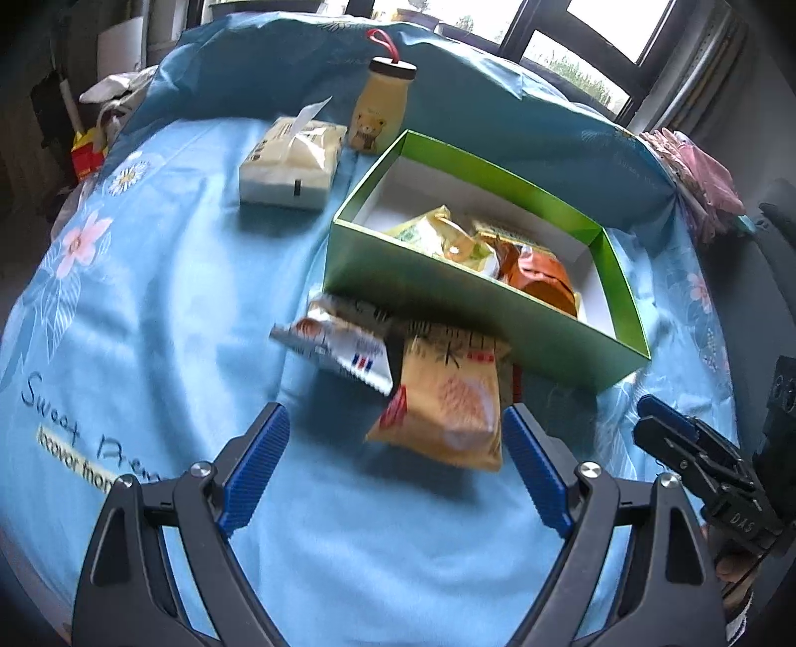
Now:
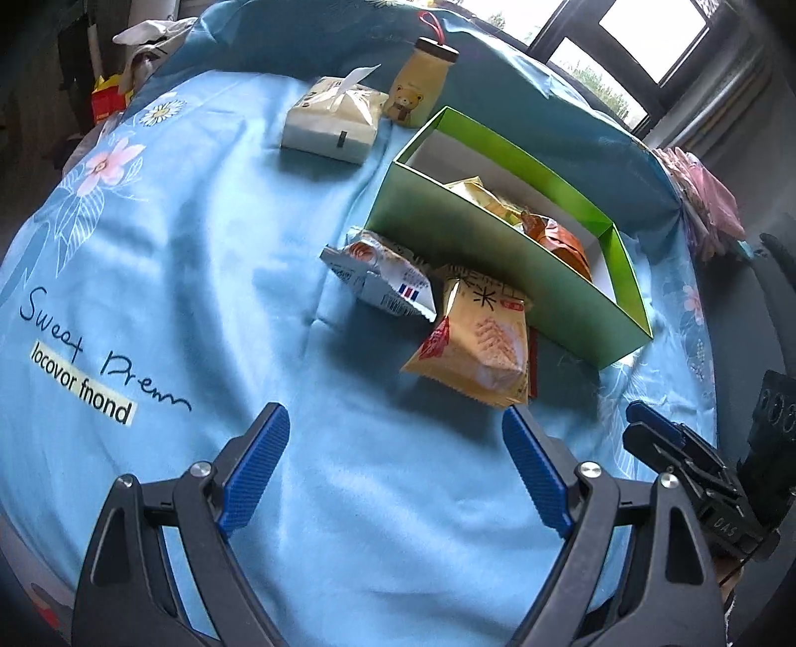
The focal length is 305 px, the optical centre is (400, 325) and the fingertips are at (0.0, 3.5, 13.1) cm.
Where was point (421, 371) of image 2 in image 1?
[385, 439]
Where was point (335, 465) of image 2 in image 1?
[308, 533]
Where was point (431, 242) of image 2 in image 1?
[392, 295]
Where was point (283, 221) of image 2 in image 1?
[242, 291]
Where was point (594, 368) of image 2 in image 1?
[590, 393]
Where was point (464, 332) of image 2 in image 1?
[424, 398]
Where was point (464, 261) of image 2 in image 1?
[428, 313]
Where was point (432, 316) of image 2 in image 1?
[387, 387]
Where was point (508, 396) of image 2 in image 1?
[480, 456]
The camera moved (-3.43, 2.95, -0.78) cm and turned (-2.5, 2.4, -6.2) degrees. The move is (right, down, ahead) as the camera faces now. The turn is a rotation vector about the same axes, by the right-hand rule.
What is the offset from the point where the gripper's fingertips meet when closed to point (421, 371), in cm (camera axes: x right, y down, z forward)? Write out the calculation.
Match in image 1: (385, 439)
Lens distortion: small
With the camera's turn undone = (385, 439) rotated by (2.5, -2.4, 6.2) degrees = (361, 422)
Parallax in x = 361 − 421 = -60 px
Pixels from centre = 361 − 400 = -39 px
Depth = (focal length × move right − pixels from centre × move ahead) / parallax = (305 × (-3.43) − (-39) × (-0.78)) / (-60) = (-1046.15 − 30.42) / (-60) = -1076.57 / (-60) = 17.9 cm
Right of the camera = (x − centre x) × depth / focal length = (421 − 400) × 17.9 / 305 = 1.2 cm
Down from the camera = (y − centre y) × depth / focal length = (371 − 325) × 17.9 / 305 = 2.7 cm
From the fingertips = (right, down, depth) − fingertips = (1.2, 2.7, 17.9) − (0.0, 3.5, 13.1) = (1.2, -0.8, 4.8) cm
Between the fingers? no
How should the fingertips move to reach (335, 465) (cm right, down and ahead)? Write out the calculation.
Match in image 1: (308, 533)
Lens distortion: too large to triangulate
Estimated depth ≈ 14.2 cm
Right of the camera ≈ -3.3 cm
Down from the camera ≈ 7.2 cm
From the fingertips = (right, down, depth) − fingertips = (-3.3, 7.2, 14.2) − (0.0, 3.5, 13.1) = (-3.3, 3.7, 1.1) cm
Between the fingers? no
